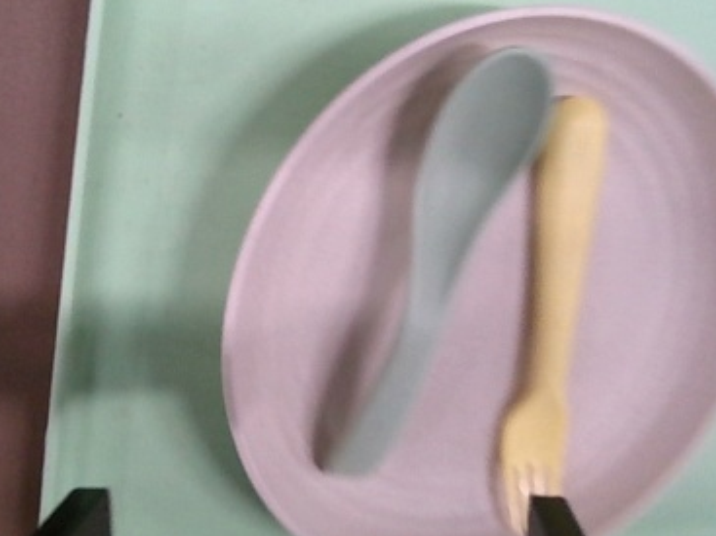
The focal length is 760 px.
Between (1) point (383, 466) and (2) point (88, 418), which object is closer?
(2) point (88, 418)

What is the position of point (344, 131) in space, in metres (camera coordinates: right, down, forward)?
(-0.004, -0.037, 0.204)

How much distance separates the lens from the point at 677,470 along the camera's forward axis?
0.275 m

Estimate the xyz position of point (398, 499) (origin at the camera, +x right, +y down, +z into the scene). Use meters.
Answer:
(0.014, 0.078, 0.254)

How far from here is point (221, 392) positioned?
0.758 ft

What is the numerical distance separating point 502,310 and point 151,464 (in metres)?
0.121

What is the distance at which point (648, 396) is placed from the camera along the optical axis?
280 millimetres

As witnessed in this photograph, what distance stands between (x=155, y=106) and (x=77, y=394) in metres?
0.085

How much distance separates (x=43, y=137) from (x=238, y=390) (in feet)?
0.278

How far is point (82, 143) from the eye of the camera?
194 mm

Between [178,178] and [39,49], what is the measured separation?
0.047 metres

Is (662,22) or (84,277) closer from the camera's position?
(84,277)

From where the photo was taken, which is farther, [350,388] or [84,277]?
[350,388]

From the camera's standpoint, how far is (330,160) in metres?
0.207

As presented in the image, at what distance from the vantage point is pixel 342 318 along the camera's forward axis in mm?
226

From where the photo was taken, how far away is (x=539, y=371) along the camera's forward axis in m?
0.258

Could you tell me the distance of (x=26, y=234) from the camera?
0.672 feet

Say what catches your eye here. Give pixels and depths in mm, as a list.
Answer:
- grey-green spoon (443, 250): 223 mm
